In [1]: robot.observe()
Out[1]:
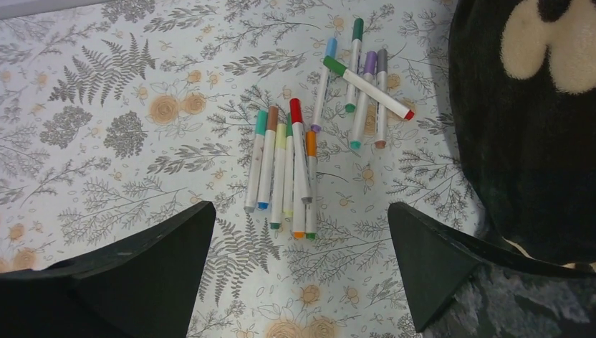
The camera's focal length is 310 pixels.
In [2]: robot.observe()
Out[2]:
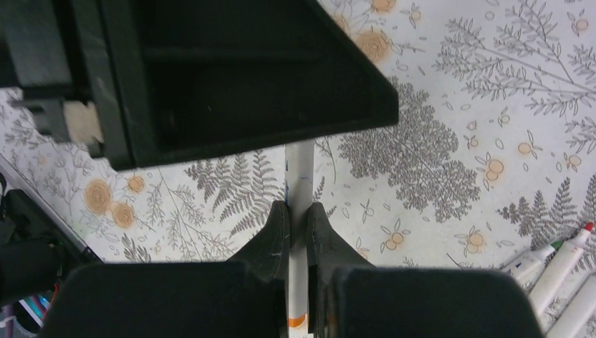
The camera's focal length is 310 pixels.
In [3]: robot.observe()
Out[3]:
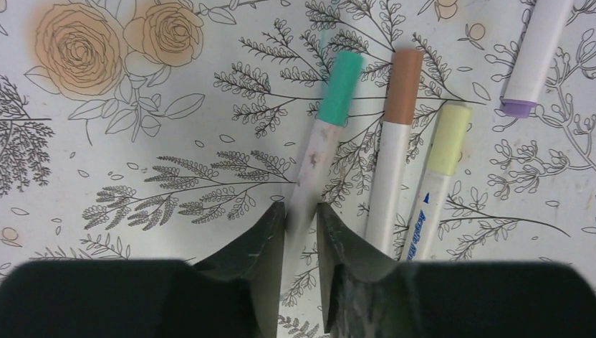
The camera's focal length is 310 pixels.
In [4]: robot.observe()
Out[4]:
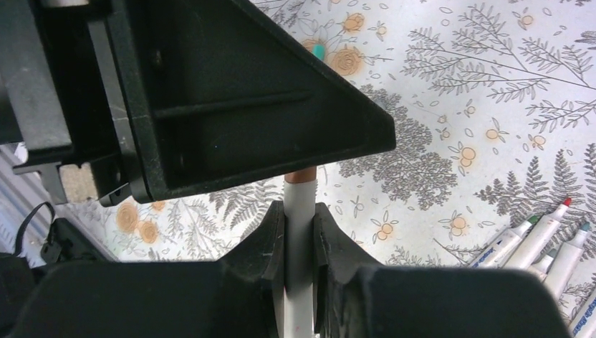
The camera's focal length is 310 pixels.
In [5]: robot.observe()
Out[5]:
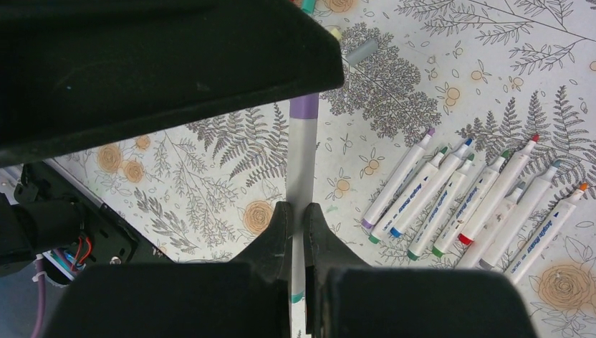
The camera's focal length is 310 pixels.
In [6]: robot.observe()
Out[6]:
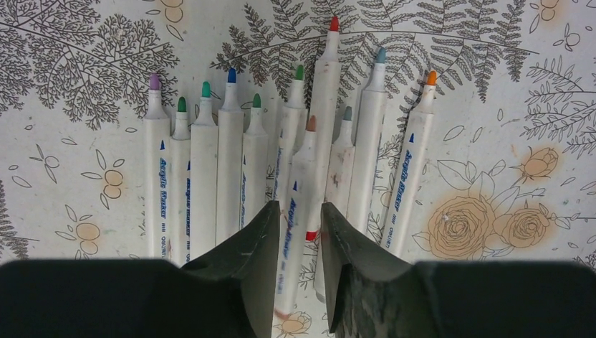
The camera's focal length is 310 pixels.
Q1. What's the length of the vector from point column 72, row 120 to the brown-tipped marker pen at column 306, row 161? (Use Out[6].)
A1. 120 mm

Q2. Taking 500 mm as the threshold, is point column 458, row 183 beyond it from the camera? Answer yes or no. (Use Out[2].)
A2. No

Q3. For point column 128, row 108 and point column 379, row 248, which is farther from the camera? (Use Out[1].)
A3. Point column 128, row 108

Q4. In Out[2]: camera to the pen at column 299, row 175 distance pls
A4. 131 mm

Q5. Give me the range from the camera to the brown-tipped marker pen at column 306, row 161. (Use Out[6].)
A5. 155 mm

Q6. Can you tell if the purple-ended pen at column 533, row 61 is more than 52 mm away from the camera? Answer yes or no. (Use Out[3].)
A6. Yes

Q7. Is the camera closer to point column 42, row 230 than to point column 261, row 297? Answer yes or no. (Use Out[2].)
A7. No

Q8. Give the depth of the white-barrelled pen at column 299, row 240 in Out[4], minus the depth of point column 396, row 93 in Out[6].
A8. -27 mm

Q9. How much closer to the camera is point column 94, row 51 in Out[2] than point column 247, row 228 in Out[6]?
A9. 47 mm

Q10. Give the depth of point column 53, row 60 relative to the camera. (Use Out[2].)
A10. 68 mm

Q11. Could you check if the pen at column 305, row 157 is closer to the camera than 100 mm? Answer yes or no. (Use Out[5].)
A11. No

